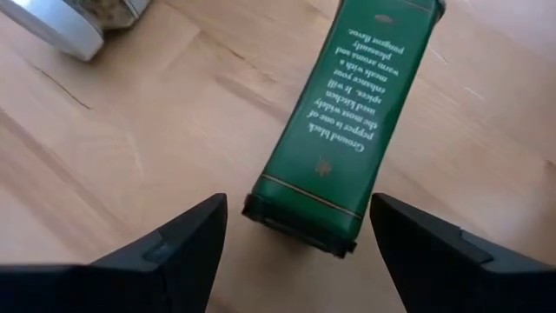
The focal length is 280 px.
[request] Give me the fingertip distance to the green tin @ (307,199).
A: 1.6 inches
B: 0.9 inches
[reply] A
